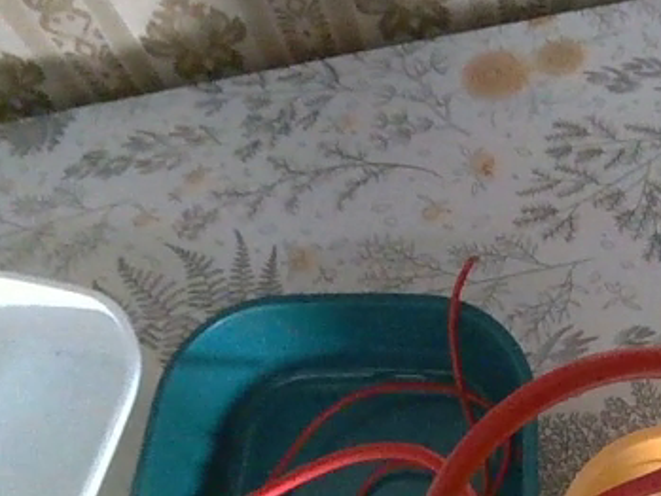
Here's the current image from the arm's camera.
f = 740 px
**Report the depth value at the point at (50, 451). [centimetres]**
around 40.0cm

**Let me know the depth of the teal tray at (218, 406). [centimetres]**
around 36.0cm

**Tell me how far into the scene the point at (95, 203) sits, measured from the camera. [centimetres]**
around 48.2cm

